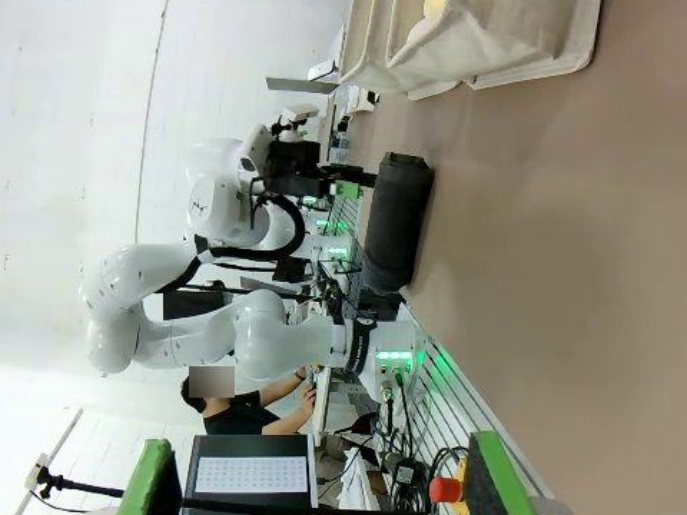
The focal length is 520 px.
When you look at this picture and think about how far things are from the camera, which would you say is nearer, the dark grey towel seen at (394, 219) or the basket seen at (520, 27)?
The basket
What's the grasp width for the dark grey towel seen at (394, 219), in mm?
80 mm
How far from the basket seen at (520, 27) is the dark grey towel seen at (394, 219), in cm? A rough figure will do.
40 cm
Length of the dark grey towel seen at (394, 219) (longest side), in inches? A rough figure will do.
8 in
